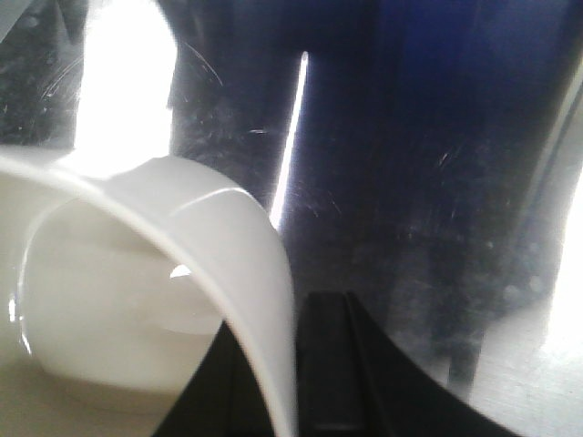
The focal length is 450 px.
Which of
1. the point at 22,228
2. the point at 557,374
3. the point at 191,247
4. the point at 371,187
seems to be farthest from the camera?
the point at 371,187

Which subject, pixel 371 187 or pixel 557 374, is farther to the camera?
pixel 371 187

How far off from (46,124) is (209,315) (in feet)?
1.04

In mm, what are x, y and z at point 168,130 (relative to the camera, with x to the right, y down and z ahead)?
(-102, -61, 376)

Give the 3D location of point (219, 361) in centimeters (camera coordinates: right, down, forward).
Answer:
(-1.3, 2.9, 8.4)

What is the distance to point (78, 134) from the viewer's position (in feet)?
1.27

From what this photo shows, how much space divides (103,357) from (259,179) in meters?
0.21

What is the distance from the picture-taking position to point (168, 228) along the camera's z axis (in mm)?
79

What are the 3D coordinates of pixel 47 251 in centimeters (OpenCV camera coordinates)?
(-7.7, 1.5, 14.4)

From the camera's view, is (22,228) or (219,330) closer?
(219,330)

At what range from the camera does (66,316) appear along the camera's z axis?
5.81 inches

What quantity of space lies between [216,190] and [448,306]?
21.2 centimetres

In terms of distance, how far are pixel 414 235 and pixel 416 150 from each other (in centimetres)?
6.5

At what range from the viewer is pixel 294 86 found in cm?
37.6

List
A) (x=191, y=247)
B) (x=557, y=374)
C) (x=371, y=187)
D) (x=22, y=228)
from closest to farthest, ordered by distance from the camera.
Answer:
(x=191, y=247) < (x=22, y=228) < (x=557, y=374) < (x=371, y=187)

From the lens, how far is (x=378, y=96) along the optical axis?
0.36 m

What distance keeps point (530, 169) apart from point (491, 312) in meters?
0.10

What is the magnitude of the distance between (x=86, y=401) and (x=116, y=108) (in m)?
0.29

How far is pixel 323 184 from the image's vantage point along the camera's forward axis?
1.079 feet

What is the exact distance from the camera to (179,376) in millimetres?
151

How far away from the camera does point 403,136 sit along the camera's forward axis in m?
0.34

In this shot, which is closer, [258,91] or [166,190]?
[166,190]

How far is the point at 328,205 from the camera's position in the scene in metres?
0.32
